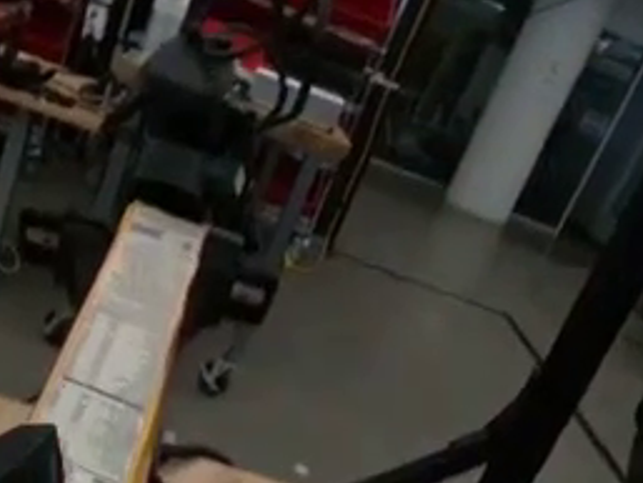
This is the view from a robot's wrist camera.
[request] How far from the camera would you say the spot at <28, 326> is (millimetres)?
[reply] That's 2770 millimetres.
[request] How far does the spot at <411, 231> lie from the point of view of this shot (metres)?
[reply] Maybe 5.70 metres.
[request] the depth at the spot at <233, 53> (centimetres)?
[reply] About 59 centimetres from the camera.
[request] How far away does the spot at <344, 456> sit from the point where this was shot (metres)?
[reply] Maybe 2.76 metres.
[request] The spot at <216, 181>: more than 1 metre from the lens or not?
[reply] No
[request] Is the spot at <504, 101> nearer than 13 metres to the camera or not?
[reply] Yes
